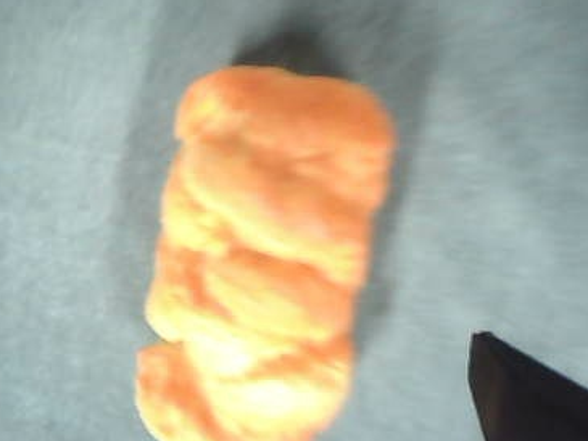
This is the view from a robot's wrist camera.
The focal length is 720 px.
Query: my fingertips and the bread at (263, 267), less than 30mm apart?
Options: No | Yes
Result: No
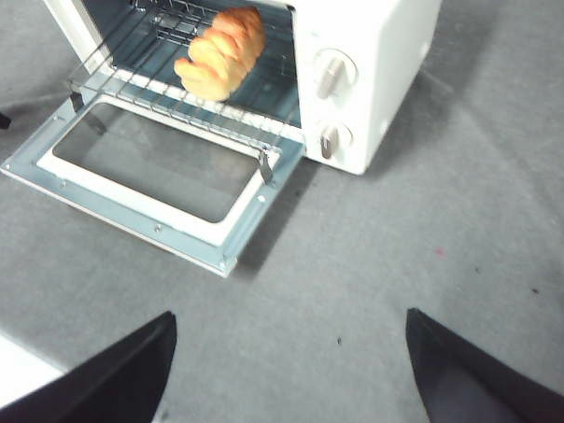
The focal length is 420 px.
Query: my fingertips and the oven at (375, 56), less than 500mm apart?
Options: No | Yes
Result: Yes
